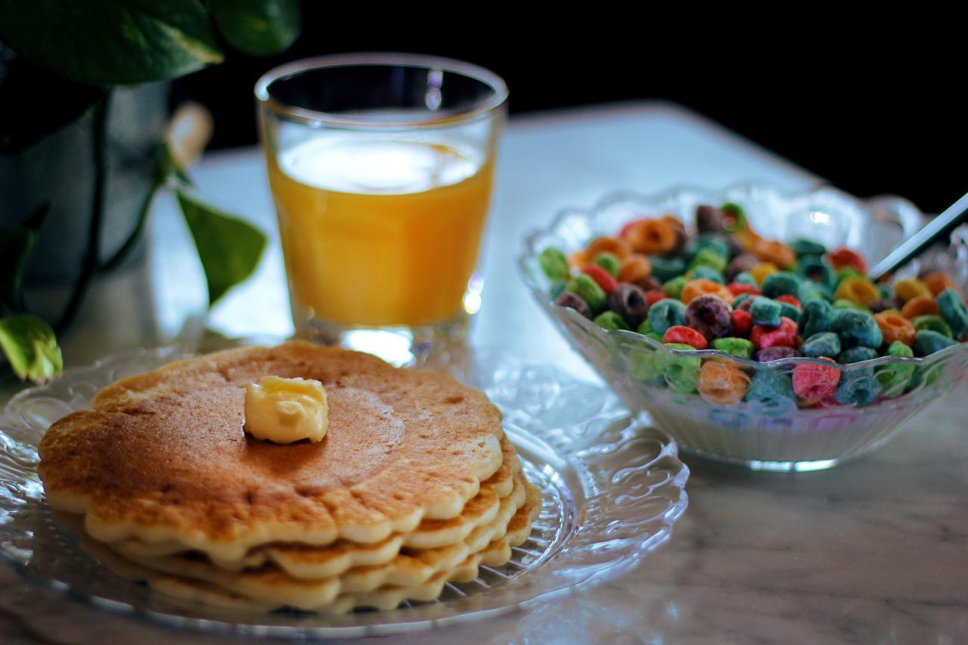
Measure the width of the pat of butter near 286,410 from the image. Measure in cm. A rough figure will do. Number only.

2

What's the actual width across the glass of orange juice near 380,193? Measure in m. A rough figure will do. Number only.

0.07

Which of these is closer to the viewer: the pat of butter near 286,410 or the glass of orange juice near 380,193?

pat of butter

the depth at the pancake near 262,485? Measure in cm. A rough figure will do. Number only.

41

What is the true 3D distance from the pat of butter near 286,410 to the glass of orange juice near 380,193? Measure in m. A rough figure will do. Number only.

0.12

